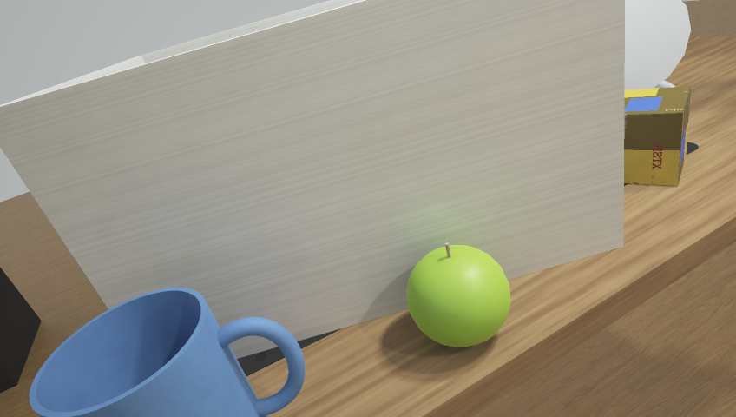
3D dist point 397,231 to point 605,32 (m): 0.182
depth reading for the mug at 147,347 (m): 0.277
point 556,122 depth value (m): 0.297
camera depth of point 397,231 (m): 0.317
